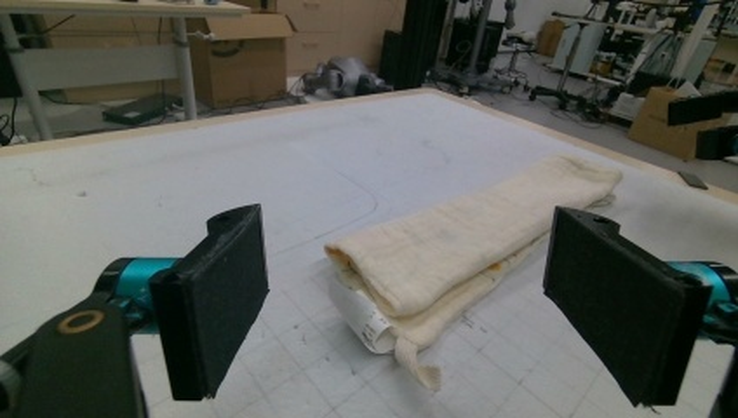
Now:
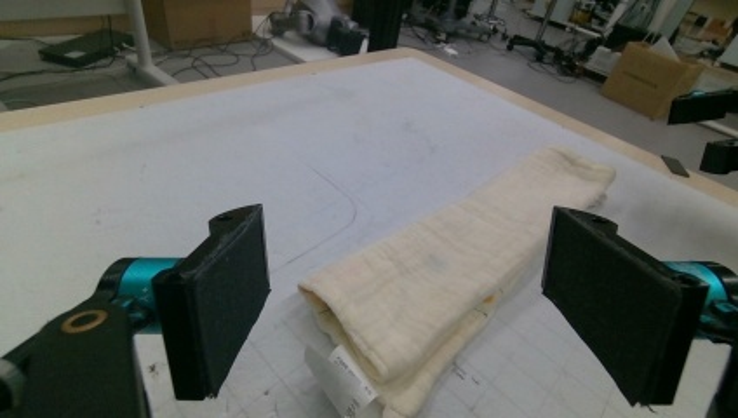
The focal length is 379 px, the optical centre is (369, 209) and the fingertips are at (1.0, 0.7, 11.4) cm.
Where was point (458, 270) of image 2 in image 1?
[467, 241]
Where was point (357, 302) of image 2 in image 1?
[376, 257]
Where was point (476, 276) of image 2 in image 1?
[483, 244]
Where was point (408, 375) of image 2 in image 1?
[420, 318]
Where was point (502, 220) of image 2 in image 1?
[509, 206]
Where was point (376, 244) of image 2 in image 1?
[394, 221]
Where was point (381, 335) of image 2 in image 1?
[396, 283]
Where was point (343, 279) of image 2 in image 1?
[364, 241]
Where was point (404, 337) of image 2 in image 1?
[417, 286]
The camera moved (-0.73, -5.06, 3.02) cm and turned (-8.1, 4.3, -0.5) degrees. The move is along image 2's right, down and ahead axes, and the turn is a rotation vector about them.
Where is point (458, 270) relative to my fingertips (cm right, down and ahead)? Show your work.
Same point in image 1: (467, 241)
Lens distortion: small
Without the rotation = (467, 241) rotated by (8.1, -4.3, 0.5) degrees = (437, 188)
Shift in y = 188 - 270 = -82 px
Pixels from centre = 188 - 209 = -21 px
Depth = (focal length × move down - pixels from centre × move ahead) / shift = (379 × (-5.06) - (-21) × 3.02) / (-82) = (-1917.74 - (-63.42)) / (-82) = -1854.32 / (-82) = 22.6 cm
Right of the camera = (x - centre x) × depth / focal length = (458 - 369) × 22.6 / 379 = 5.3 cm
Down from the camera = (y - centre y) × depth / focal length = (270 - 209) × 22.6 / 379 = 3.6 cm
Offset = (right, down, depth) - fingertips = (5.3, 3.6, 22.6) - (1.0, 0.7, 11.4) = (4.3, 2.9, 11.2) cm
Between the fingers? no
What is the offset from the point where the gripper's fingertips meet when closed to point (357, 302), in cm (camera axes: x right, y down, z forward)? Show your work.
Same point in image 1: (376, 257)
Lens distortion: small
Without the rotation = (376, 257) rotated by (8.1, -4.3, 0.5) degrees = (347, 203)
Shift in y = 203 - 302 = -99 px
Pixels from centre = 203 - 209 = -6 px
Depth = (focal length × move down - pixels from centre × move ahead) / shift = (379 × (-5.06) - (-6) × 3.02) / (-99) = (-1917.74 - (-18.12)) / (-99) = -1899.62 / (-99) = 19.2 cm
Right of the camera = (x - centre x) × depth / focal length = (357 - 369) × 19.2 / 379 = -0.6 cm
Down from the camera = (y - centre y) × depth / focal length = (302 - 209) × 19.2 / 379 = 4.7 cm
Offset = (right, down, depth) - fingertips = (-0.6, 4.7, 19.2) - (1.0, 0.7, 11.4) = (-1.6, 4.0, 7.8) cm
Between the fingers? no
